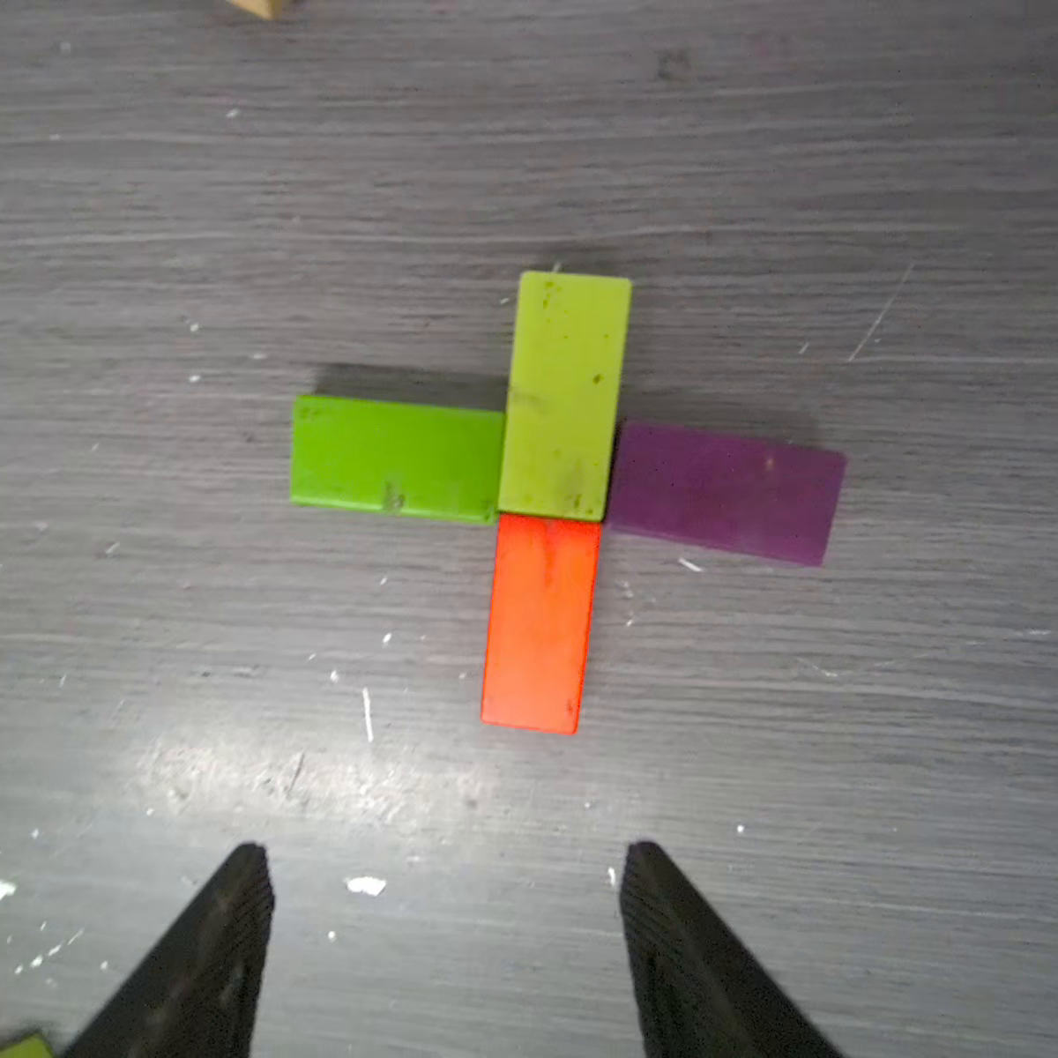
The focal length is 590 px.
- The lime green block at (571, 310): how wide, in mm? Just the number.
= 28
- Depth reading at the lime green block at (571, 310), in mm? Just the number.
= 155
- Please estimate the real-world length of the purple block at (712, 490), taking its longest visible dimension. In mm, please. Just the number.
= 58
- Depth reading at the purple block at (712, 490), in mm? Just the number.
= 158
